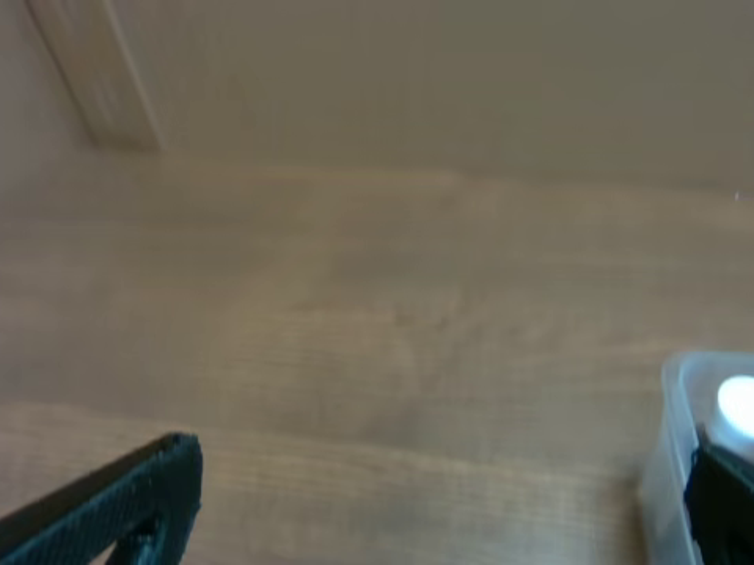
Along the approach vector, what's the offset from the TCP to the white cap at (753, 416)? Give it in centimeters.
9.1 centimeters.

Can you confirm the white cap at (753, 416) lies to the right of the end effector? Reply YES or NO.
YES.

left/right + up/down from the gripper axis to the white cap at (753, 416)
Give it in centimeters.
12.7 centimeters right / 6.7 centimeters down.

